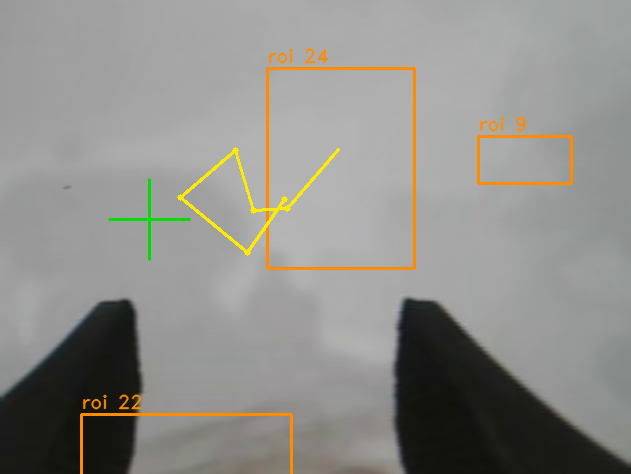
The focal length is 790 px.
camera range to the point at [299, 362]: 276mm
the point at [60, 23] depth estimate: 289mm
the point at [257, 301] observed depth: 277mm
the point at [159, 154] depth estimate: 278mm
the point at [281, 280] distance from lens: 278mm
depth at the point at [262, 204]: 280mm
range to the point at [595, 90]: 296mm
